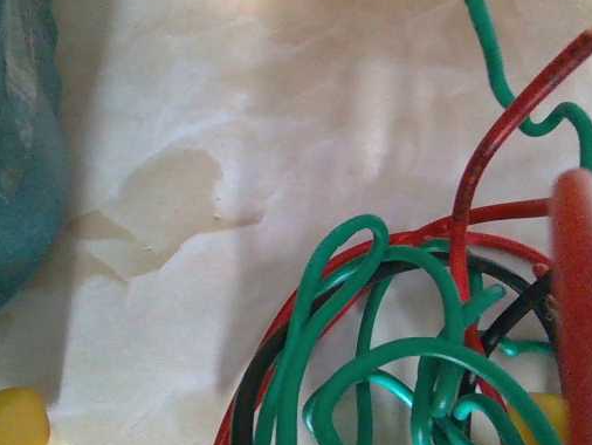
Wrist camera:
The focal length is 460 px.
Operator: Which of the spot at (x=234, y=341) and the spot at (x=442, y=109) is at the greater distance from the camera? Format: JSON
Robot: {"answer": "spot at (x=442, y=109)"}
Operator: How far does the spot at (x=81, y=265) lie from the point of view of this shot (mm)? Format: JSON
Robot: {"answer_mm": 105}
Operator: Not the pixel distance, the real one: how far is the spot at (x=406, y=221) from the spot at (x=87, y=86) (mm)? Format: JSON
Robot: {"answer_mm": 91}
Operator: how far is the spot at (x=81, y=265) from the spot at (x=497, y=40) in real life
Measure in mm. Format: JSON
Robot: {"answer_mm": 134}
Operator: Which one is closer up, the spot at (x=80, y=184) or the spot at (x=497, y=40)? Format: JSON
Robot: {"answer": "spot at (x=80, y=184)"}
